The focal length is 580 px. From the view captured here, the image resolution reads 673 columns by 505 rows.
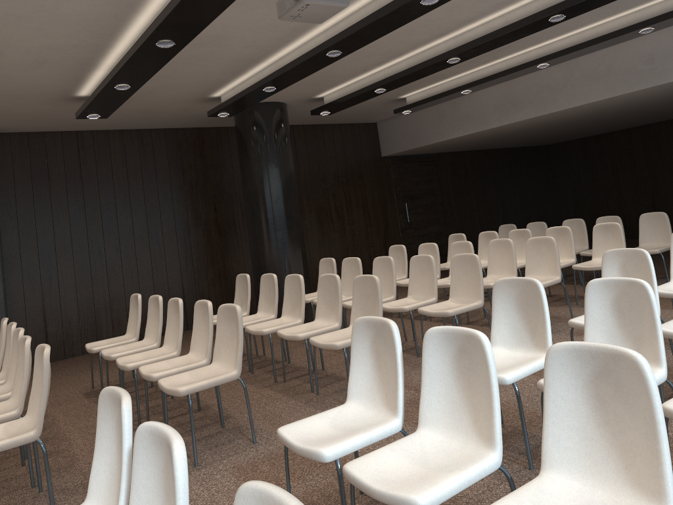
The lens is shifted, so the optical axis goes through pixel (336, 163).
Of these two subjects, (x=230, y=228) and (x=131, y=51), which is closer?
(x=131, y=51)

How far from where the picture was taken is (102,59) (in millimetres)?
5364

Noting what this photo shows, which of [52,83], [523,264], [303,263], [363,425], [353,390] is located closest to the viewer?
[363,425]

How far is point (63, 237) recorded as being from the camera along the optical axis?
805 cm

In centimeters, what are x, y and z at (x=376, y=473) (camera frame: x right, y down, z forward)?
(15, 114, 213)

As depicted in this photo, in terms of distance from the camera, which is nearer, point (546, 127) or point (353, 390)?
point (353, 390)

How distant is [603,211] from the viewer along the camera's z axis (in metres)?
13.5

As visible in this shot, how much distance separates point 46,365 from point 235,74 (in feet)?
12.9

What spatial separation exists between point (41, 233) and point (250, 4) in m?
5.25

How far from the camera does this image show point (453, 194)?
40.9 ft

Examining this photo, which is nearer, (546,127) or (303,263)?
(303,263)

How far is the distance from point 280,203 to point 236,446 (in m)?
4.44

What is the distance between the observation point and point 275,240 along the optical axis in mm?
7987

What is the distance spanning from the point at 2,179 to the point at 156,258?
236 cm

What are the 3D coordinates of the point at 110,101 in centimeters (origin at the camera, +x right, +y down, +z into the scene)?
(-237, -65, 603)

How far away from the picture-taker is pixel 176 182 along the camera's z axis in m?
9.07

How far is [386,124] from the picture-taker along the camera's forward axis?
11323 millimetres

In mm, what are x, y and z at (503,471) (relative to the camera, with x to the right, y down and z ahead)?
(608, 1122, 2102)

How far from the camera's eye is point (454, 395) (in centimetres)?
238

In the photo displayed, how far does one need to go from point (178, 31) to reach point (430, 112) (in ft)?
21.9

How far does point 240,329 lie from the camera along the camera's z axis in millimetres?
3955

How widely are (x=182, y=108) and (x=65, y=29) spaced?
339 centimetres

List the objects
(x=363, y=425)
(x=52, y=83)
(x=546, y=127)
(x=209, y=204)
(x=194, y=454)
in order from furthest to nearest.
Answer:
1. (x=546, y=127)
2. (x=209, y=204)
3. (x=52, y=83)
4. (x=194, y=454)
5. (x=363, y=425)
